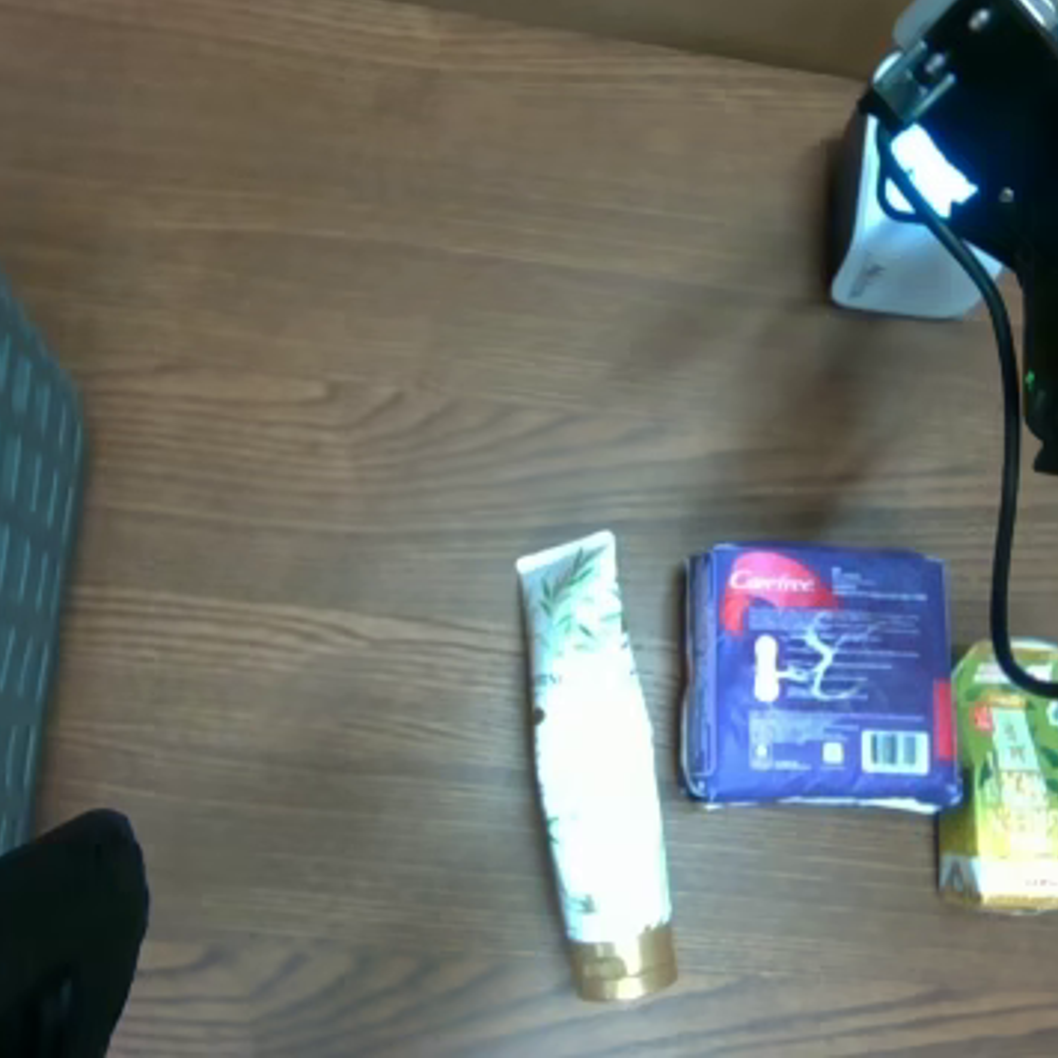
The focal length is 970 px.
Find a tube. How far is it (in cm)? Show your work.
Location: (592, 747)
Edges: (571, 545), (622, 1000)
Size in the image = sqrt((622 - 571)^2 + (1000 - 545)^2) = 458 px
Actual size: about 20.9 cm
Depth = focal length * actual size / size in the image = 970 * 20.9 / 458 = 44.3 cm
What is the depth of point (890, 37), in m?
0.583
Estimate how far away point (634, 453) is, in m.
0.536
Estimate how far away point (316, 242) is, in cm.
53.6
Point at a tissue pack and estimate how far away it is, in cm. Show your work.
Location: (818, 696)
Edges: (692, 672), (950, 680)
Size in the image = sqrt((950 - 692)^2 + (680 - 672)^2) = 258 px
Actual size: about 12.6 cm
Depth = focal length * actual size / size in the image = 970 * 12.6 / 258 = 47.4 cm
